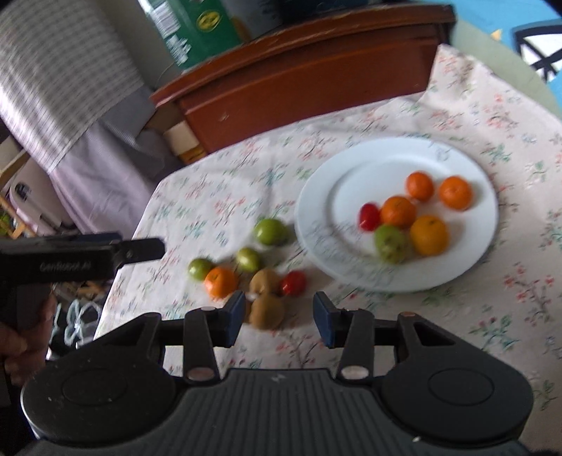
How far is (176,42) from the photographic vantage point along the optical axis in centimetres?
28.8

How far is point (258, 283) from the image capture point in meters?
0.225

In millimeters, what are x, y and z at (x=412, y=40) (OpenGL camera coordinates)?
(194, 284, -260)

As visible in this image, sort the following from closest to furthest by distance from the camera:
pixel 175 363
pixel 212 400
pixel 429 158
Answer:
pixel 212 400 < pixel 175 363 < pixel 429 158

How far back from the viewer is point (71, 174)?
498 mm

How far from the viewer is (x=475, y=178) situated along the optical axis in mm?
205

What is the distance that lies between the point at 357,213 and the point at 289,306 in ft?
0.369

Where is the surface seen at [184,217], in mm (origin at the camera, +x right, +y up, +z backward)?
(-142, 29, -383)

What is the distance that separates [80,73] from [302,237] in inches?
24.75

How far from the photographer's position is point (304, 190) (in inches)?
11.39

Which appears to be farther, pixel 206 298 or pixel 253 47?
pixel 253 47

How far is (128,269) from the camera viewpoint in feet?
1.162

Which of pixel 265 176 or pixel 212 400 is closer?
pixel 212 400

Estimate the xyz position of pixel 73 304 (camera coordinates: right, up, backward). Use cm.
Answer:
(-65.5, -21.9, -63.2)

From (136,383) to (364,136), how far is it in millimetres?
354

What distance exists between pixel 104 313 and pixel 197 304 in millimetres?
180

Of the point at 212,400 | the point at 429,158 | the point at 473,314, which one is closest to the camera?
the point at 212,400

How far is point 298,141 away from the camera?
1.224 feet

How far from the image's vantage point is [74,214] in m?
0.583

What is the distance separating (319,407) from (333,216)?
0.745 feet

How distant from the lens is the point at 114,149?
19.80 inches

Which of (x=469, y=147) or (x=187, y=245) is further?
(x=187, y=245)

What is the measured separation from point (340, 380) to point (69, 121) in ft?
2.255
